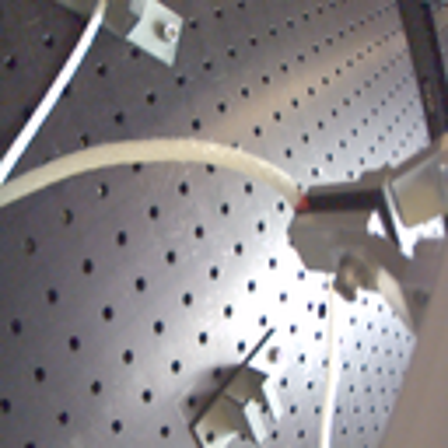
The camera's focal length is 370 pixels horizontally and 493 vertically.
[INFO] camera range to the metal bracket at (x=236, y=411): 246 mm
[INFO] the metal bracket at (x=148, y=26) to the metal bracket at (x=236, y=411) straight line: 204 mm
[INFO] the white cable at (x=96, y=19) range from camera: 189 mm
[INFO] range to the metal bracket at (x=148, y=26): 221 mm
